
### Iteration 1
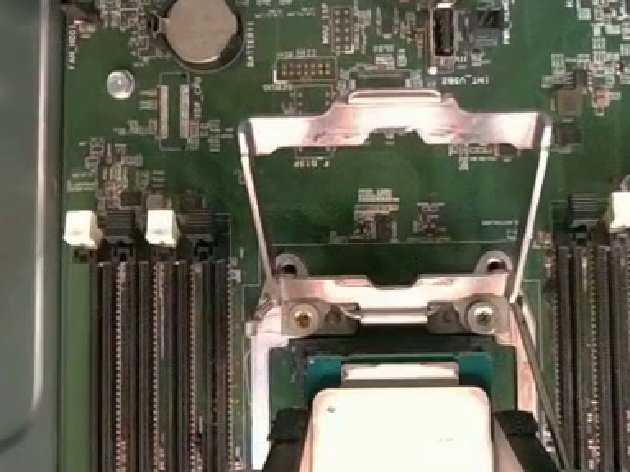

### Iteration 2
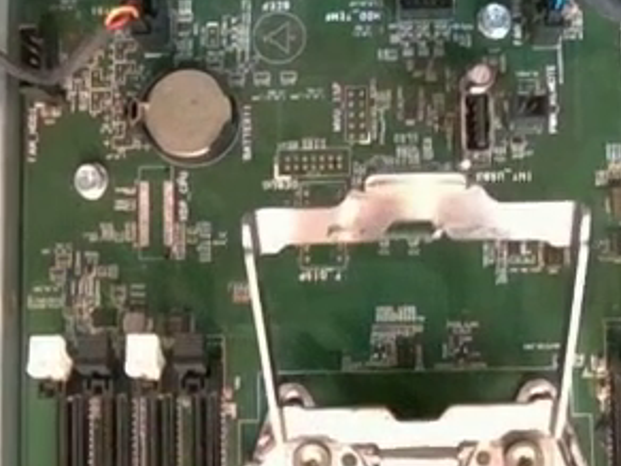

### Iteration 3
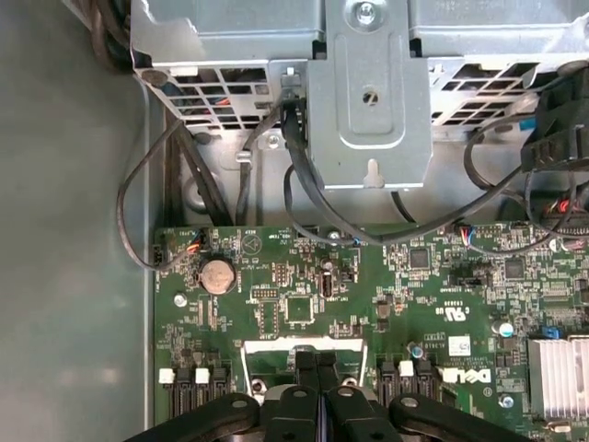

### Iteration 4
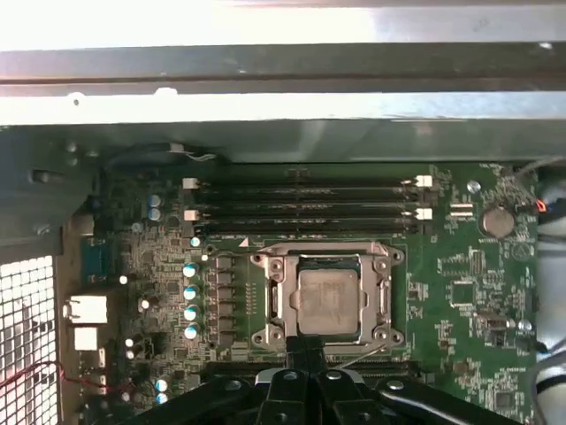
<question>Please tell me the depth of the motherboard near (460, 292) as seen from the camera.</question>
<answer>0.236 m</answer>
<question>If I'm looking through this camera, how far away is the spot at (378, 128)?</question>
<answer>0.147 m</answer>
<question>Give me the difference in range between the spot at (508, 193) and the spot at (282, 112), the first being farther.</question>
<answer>0.147 m</answer>
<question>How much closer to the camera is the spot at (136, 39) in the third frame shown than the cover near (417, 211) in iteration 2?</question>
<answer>0.034 m</answer>
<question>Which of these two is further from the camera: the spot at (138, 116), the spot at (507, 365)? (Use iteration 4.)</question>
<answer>The spot at (507, 365)</answer>
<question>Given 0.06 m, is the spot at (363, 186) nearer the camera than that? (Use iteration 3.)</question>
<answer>No</answer>
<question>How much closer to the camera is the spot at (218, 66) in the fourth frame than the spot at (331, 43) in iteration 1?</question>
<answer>0.091 m</answer>
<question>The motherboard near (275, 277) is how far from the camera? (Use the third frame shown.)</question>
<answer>0.222 m</answer>
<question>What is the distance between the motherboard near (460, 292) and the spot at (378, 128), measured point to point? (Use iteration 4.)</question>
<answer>0.149 m</answer>
